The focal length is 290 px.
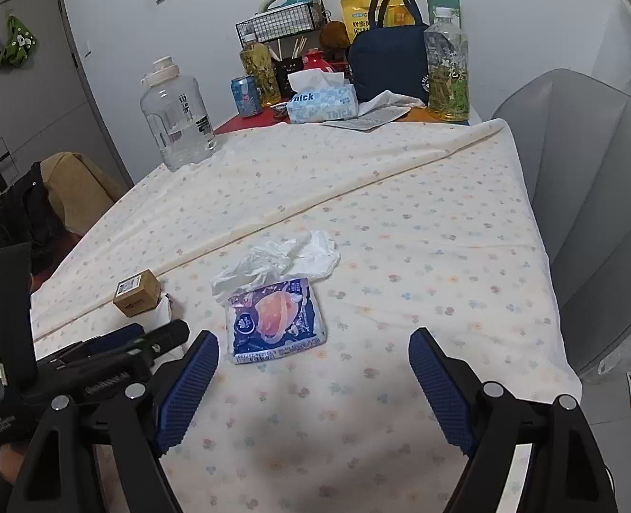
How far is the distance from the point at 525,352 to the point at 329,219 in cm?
23.0

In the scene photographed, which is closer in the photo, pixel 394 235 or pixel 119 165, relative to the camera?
pixel 394 235

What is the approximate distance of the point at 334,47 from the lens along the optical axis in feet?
2.34

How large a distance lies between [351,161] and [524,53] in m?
0.81

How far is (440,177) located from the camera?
0.34 metres

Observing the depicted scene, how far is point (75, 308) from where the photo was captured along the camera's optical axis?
27.3 centimetres

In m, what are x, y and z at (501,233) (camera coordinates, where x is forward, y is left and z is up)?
(0.249, -0.188, 0.022)

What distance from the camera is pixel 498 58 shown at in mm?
612

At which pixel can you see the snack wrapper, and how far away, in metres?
(276, 319), 0.206 metres

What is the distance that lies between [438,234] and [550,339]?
0.15m

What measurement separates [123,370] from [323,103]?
53.8cm

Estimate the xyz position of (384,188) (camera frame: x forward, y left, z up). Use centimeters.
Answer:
(33.6, -8.3, 8.2)

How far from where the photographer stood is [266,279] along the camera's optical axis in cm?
22.6

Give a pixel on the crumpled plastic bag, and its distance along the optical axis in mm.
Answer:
(283, 258), 250 mm

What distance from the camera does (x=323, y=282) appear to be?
25.0cm

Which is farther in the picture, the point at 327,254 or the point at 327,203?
the point at 327,203

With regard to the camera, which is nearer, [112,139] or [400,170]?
[400,170]

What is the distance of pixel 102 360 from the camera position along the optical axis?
117mm

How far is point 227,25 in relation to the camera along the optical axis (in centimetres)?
79.0
